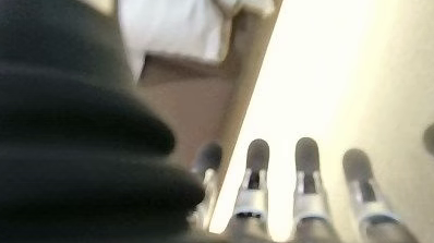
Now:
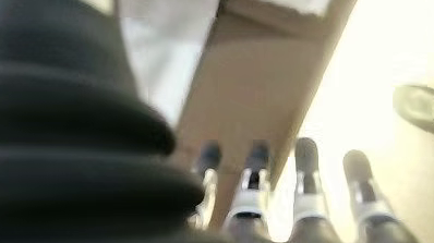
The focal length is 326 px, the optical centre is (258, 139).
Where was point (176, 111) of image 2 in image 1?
hidden
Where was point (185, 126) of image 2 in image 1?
hidden
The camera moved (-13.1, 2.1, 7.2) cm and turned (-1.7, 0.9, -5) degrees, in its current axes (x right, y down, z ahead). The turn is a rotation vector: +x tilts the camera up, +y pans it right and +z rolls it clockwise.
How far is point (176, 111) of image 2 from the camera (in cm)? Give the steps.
Same point in image 1: hidden, so can't triangulate
Depth by eye ≈ 48.5 cm
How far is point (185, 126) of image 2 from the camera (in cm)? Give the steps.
Same point in image 1: hidden, so can't triangulate
Depth by eye ≈ 49.9 cm
